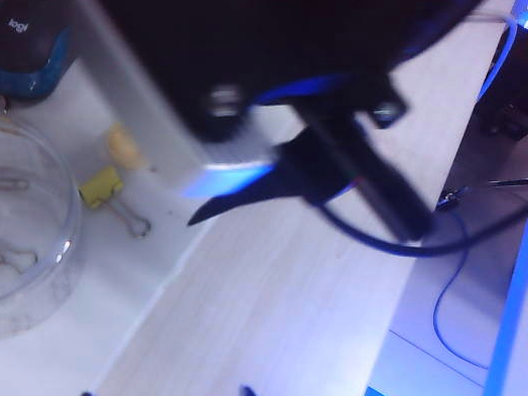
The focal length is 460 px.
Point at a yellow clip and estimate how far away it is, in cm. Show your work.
Pixel: (97, 190)
Endpoints: (92, 176), (109, 197)
Span in pixels = √((109 - 92)² + (197 - 176)²) = 27 px
True span ≈ 1.6 cm
Distance = focal length · true span / span in pixels = 460 · 1.6 / 27 = 27.3 cm
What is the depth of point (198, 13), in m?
0.118
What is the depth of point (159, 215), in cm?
29.0
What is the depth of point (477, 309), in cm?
134.6
